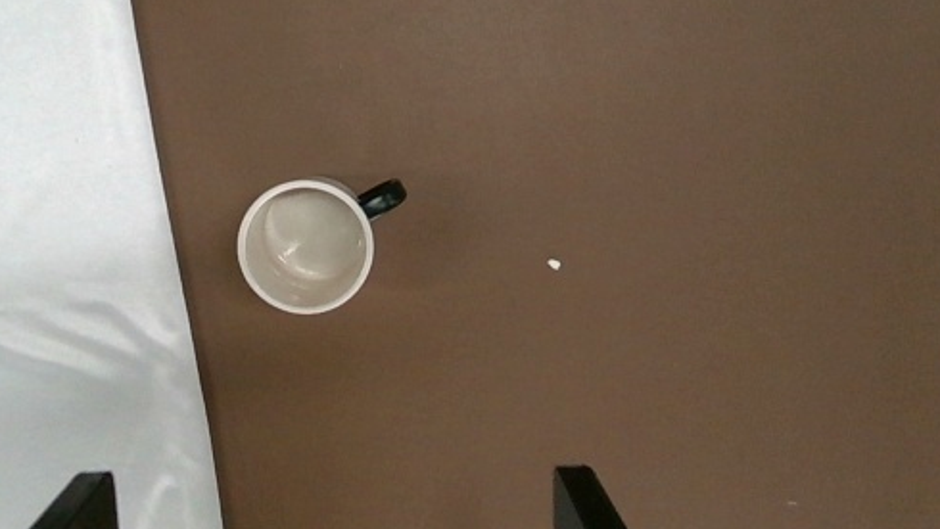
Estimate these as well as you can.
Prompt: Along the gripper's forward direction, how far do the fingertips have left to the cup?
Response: about 0.440 meters

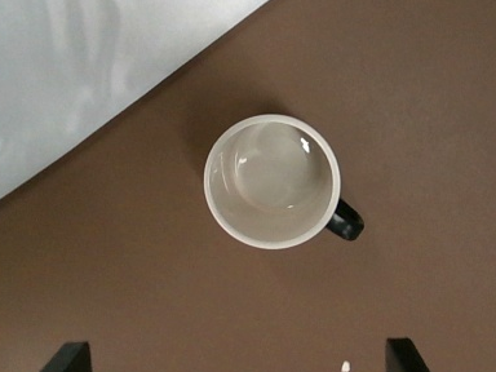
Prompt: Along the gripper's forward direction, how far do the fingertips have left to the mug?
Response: about 0.271 meters

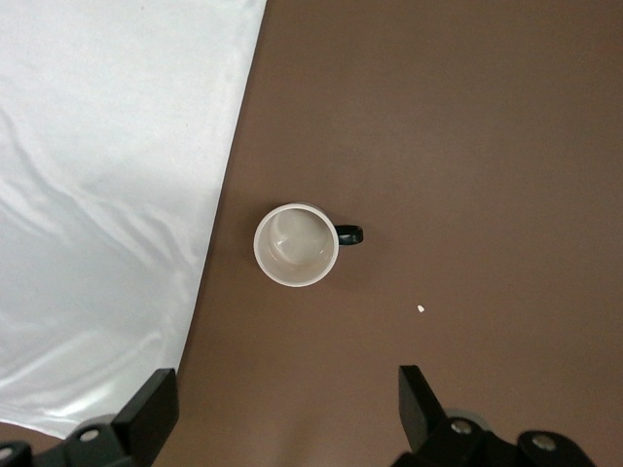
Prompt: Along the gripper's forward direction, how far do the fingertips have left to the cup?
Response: about 0.347 meters

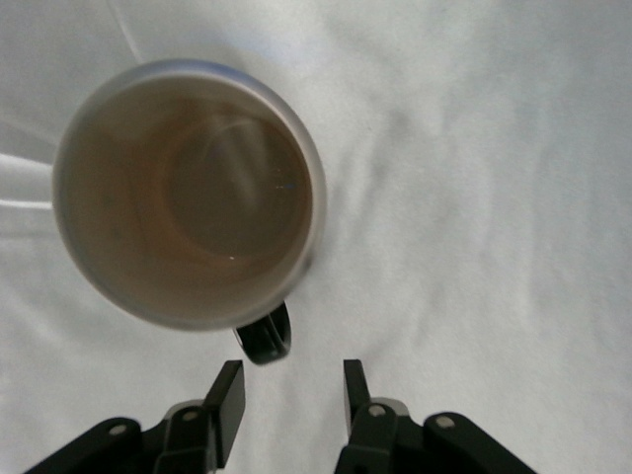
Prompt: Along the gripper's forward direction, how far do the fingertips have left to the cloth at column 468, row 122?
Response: about 0.065 meters

